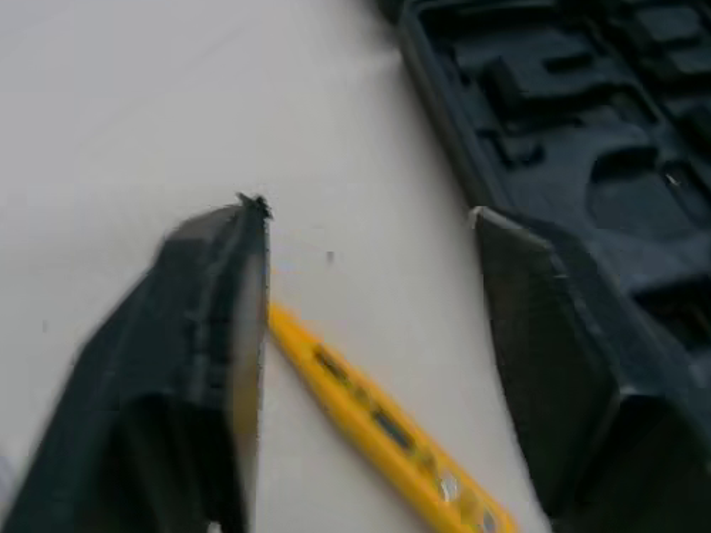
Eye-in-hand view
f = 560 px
How far is point <307, 330> from me, looking through this camera? 8.3 inches or so.
What distance is point <616, 329> from the camera at? About 2.4 inches.
Tell me which of point <495, 522> and point <670, 184> is more distant from the lens. Point <670, 184>, by depth.
Depth to point <663, 120>, please. 9.5 inches or so.
Point <573, 454> is less than 1 inch from camera, true? nope
Is point <178, 279> out past 7 inches from the camera? nope
